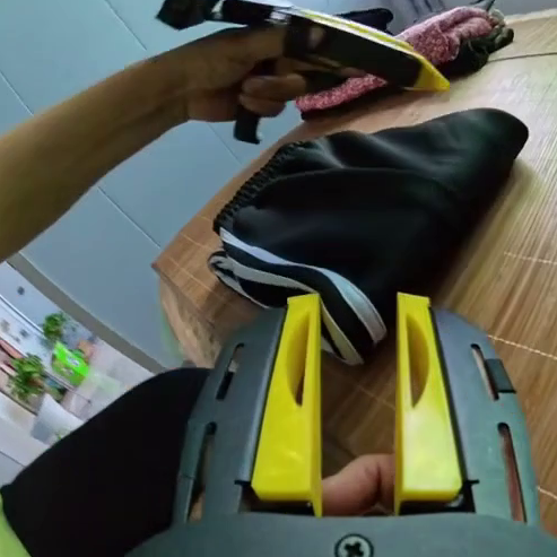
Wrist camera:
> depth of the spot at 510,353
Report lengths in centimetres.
I'd say 17 centimetres.
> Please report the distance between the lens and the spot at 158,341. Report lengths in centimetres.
178 centimetres from the camera.
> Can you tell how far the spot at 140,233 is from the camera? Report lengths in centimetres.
Approximately 164 centimetres.
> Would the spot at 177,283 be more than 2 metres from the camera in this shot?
no
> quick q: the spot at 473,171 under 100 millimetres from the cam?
no
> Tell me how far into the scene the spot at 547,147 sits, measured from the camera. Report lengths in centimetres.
Estimated at 27 centimetres.
